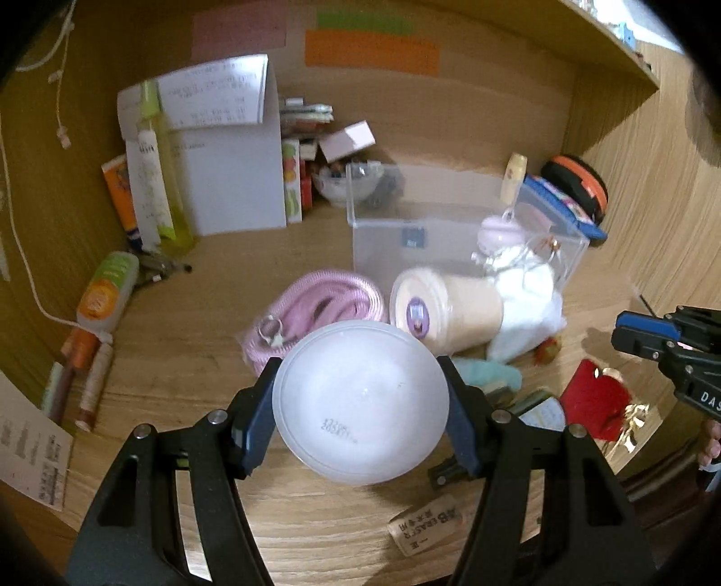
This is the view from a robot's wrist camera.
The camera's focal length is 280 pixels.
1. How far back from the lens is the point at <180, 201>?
About 26.9 cm.
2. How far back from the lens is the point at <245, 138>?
About 25.6 cm.
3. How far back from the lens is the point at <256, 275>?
About 26.5 cm.
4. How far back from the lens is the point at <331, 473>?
About 7.5 cm.
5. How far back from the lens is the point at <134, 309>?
About 21.5 cm.
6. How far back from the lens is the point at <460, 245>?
About 22.4 cm.
